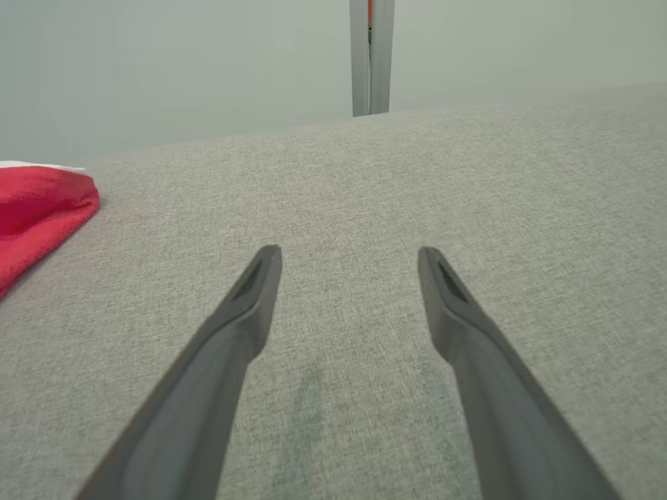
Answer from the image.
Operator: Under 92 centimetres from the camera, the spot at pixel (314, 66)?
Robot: Yes.
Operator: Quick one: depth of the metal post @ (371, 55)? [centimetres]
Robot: 59.5 centimetres.
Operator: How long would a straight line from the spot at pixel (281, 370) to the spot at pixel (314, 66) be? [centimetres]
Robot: 58.0 centimetres.
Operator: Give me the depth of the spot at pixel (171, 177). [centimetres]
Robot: 27.0 centimetres.
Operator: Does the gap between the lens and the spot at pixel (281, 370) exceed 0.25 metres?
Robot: No.
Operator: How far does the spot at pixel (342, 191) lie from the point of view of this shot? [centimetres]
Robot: 23.4 centimetres.
